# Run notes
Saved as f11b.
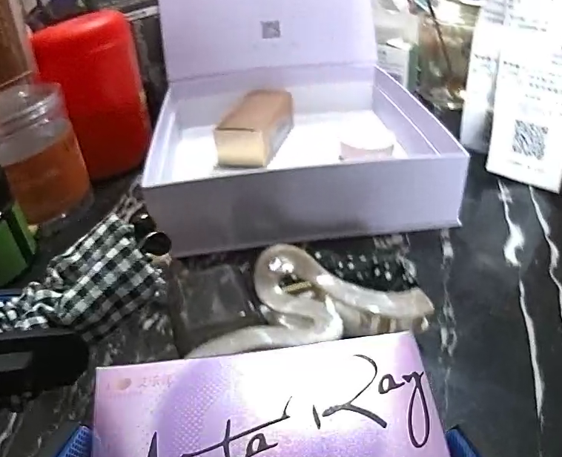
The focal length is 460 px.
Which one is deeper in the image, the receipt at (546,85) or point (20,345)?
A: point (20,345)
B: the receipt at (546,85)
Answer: B: the receipt at (546,85)
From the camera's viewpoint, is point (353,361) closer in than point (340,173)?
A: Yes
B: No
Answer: A: Yes
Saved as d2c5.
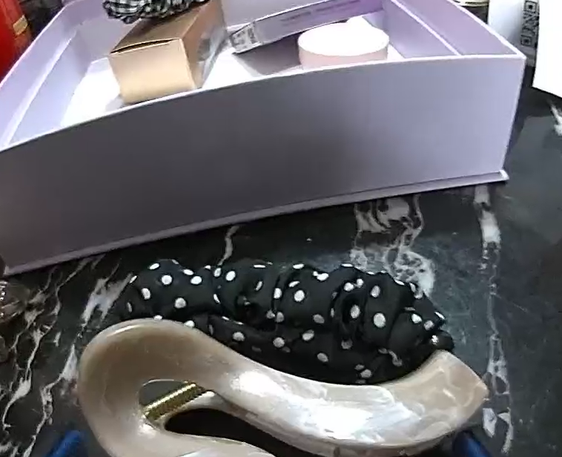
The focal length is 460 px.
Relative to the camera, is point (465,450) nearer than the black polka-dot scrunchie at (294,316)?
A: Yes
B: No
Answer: A: Yes
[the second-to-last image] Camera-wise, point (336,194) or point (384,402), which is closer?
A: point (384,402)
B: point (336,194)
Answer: A: point (384,402)
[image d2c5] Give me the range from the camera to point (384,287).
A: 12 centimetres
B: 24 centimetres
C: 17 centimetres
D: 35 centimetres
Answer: A: 12 centimetres
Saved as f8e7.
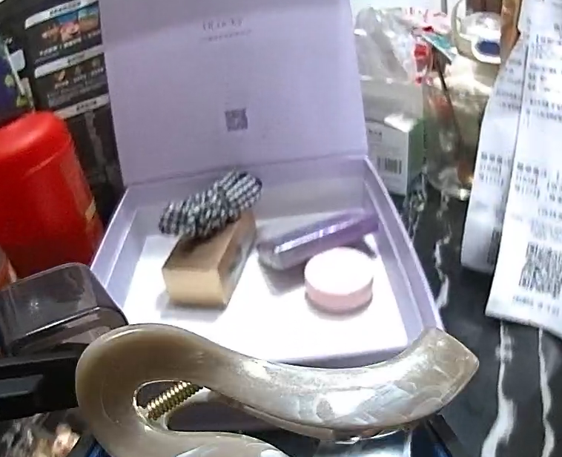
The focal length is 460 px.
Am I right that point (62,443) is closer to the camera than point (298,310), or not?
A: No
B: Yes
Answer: B: Yes
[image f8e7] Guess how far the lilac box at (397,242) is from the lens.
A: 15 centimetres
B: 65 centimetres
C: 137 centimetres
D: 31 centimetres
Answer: D: 31 centimetres
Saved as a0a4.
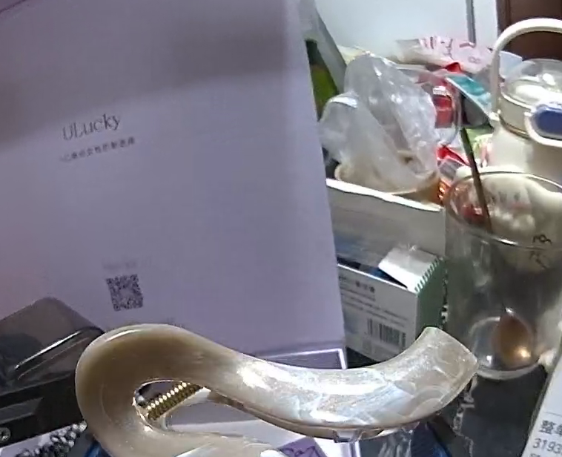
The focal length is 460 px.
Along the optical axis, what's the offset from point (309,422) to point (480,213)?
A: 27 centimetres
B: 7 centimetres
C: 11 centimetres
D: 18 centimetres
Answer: D: 18 centimetres
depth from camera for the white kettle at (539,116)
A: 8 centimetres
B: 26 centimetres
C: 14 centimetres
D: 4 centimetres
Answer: B: 26 centimetres
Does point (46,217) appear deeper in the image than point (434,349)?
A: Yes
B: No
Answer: A: Yes
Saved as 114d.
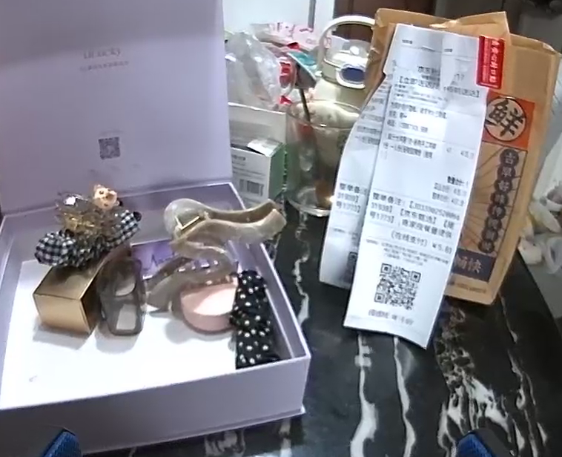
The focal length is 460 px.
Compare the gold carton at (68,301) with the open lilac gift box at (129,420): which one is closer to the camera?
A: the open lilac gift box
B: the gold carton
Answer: A: the open lilac gift box
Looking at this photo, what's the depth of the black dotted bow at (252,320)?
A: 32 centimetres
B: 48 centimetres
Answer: A: 32 centimetres
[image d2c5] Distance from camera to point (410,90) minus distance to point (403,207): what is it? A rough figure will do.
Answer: -3 centimetres
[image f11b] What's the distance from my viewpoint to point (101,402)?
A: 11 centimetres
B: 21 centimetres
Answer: A: 11 centimetres
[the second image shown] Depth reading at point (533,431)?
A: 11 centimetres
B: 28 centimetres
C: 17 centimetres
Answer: A: 11 centimetres
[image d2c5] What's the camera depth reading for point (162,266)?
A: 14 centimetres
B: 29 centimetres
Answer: A: 14 centimetres
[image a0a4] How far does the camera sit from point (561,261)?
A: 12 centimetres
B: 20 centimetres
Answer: B: 20 centimetres
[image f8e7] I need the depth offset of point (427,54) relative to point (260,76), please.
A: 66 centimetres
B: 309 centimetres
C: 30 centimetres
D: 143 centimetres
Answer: C: 30 centimetres
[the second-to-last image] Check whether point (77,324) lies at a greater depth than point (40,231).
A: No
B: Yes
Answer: A: No
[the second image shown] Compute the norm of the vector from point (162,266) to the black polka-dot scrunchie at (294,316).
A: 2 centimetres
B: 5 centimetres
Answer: B: 5 centimetres
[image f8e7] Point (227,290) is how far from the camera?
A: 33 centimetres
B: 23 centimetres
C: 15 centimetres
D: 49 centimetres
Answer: A: 33 centimetres
